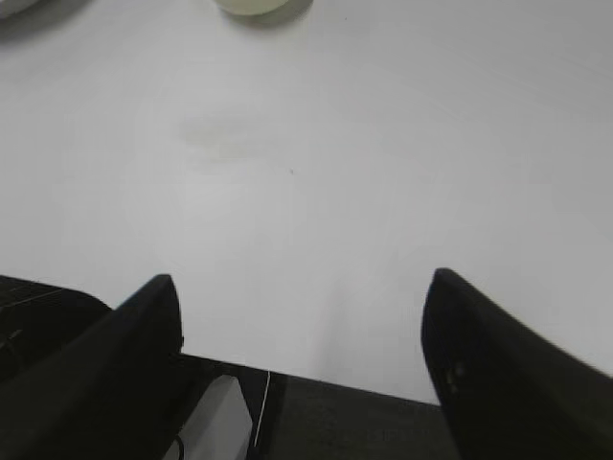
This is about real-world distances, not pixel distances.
The distance of the point at (147, 92) from the point at (350, 140) is about 5.5 in.
The point at (258, 321) appears at a camera distance of 11.4 in.
The point at (162, 379) and the point at (515, 88) differ in depth, and the closer of them is the point at (162, 379).
Along the camera's viewing axis, the point at (566, 88) is 11.7 in out.
The distance between the camera and the point at (147, 92) comes out to 12.4 in.
